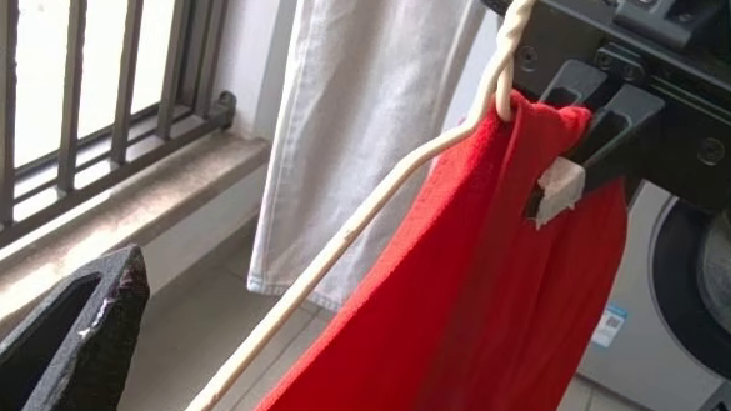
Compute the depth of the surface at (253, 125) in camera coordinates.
1760 mm
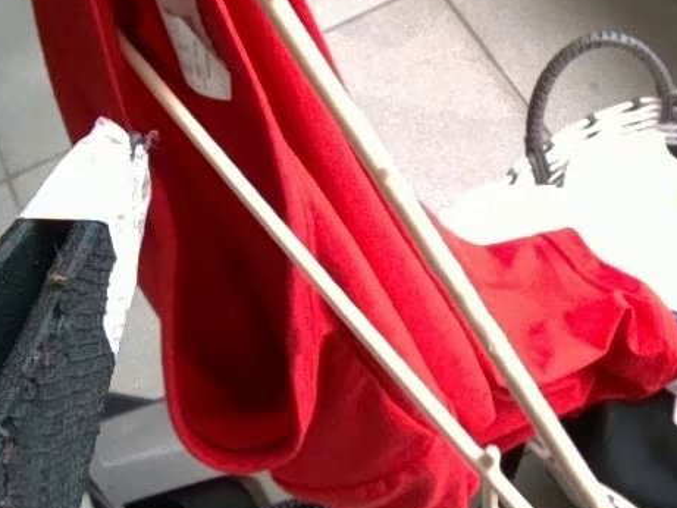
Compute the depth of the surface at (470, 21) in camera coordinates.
1219 mm
